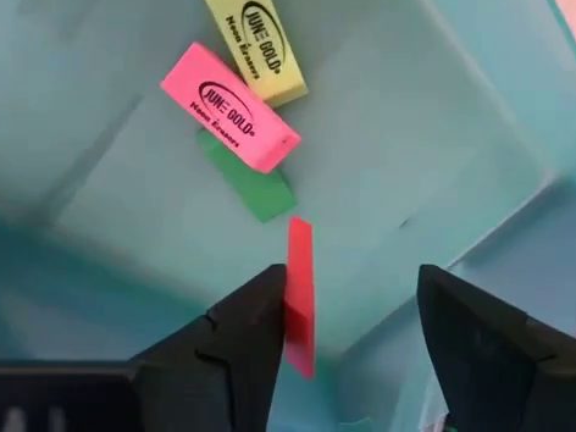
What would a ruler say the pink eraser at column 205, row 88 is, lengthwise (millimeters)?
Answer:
It comes to about 48 millimeters.
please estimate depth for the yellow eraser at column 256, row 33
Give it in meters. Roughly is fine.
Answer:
Roughly 0.13 meters from the viewpoint.
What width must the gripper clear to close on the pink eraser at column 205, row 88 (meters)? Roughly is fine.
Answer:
Just about 0.02 meters.
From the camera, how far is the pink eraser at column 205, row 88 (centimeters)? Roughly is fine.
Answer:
I'd say 14 centimeters.
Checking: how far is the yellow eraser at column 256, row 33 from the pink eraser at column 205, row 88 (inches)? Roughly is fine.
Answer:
The distance is about 1 inch.
